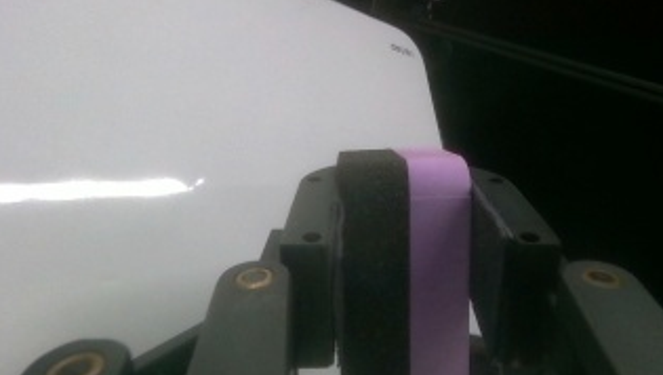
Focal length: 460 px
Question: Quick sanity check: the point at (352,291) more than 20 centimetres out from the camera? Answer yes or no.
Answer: No

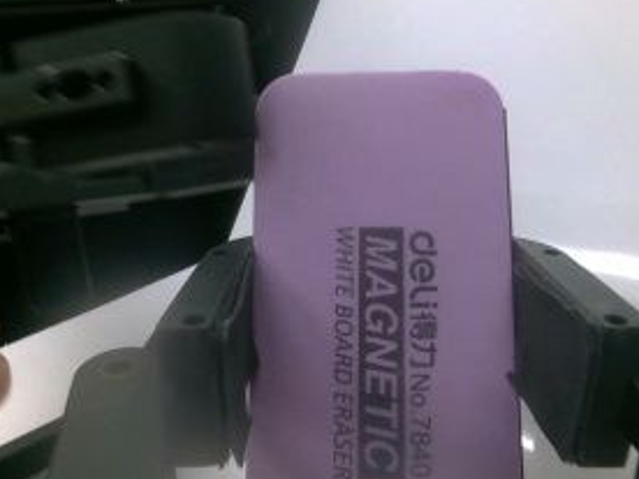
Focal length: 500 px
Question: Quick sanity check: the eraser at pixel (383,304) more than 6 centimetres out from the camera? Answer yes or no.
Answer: Yes

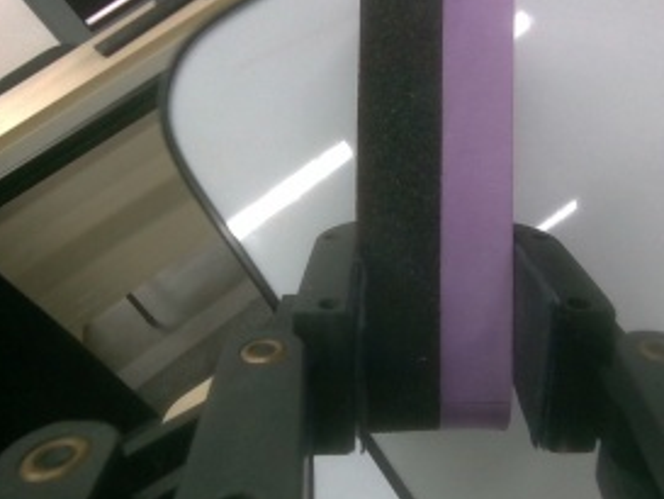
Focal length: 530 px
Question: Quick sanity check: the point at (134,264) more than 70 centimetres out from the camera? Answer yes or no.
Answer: Yes

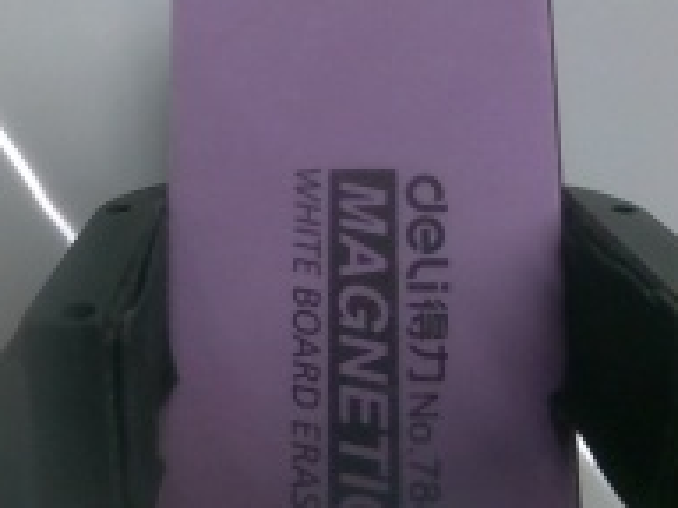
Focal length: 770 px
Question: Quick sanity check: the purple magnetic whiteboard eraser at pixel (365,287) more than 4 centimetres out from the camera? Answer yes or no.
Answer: Yes

